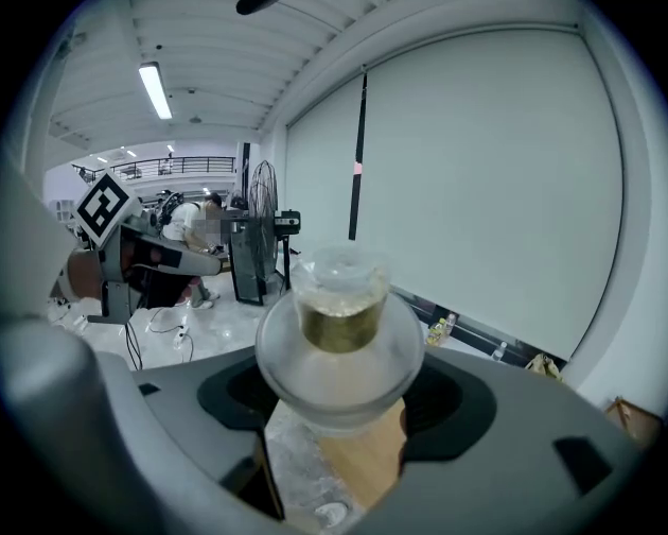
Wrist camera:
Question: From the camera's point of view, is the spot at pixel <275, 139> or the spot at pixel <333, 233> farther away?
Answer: The spot at pixel <275, 139> is deeper.

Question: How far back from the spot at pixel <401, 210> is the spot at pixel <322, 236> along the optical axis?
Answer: Looks like 0.77m.

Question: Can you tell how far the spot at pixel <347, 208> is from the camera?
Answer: Close to 1.42m.

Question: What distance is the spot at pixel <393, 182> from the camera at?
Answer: Maybe 1.01m.

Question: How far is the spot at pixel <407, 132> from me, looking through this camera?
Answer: That's 0.84m.

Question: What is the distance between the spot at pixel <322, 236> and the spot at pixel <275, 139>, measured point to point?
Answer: I'd say 1.98m.

